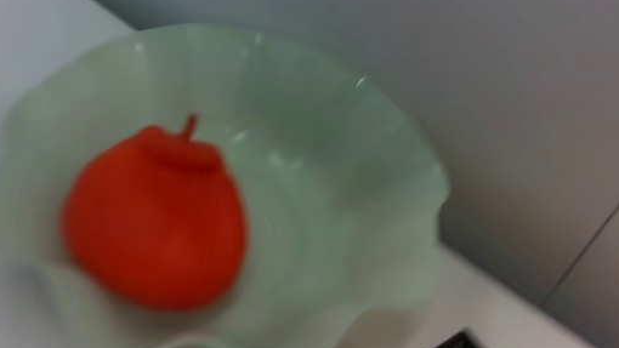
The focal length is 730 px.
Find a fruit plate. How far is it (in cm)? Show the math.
Pixel: (344, 184)
Endpoints: (202, 347), (236, 28)
Apparent size = √((236 − 202)² + (347 − 28)²) = 321 px
Real size ≈ 17.6 cm
Distance from the camera = focal length × real size ÷ apparent size = 730 × 17.6 ÷ 321 = 40.0 cm
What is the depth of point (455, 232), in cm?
44.6
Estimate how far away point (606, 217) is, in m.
0.375
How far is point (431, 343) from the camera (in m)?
0.368
